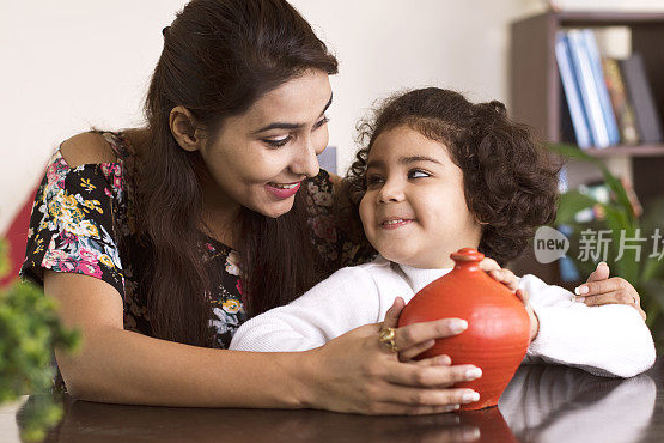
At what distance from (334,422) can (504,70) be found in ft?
9.44

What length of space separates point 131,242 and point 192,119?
0.23m

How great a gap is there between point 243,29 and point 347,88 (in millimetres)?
2116

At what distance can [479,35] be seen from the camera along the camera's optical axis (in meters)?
3.77

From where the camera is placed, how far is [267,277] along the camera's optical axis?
5.74 ft

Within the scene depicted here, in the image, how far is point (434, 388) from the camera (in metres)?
1.12

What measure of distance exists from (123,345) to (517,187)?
71cm

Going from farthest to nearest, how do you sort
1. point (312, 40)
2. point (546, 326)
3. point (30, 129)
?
point (30, 129) > point (312, 40) > point (546, 326)

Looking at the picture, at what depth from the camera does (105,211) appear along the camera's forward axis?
1.58 m

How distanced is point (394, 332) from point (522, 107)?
8.84 feet

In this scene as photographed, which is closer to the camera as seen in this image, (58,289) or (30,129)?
(58,289)

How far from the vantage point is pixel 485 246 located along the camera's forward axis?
1702 mm

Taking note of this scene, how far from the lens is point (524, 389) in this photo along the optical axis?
1.29 m

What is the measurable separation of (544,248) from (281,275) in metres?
1.80

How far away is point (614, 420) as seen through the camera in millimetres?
1096

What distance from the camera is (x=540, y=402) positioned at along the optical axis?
121 centimetres

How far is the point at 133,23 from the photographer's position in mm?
3428

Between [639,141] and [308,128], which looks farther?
[639,141]

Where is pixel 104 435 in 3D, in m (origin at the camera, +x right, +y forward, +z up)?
(-0.24, 1.06, -0.22)

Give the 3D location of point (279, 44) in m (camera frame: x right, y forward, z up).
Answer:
(-0.08, 1.55, 0.27)

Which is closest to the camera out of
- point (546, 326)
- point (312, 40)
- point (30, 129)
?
point (546, 326)

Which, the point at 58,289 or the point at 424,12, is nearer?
the point at 58,289

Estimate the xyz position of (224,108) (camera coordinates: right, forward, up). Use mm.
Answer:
(-163, 1550, 171)
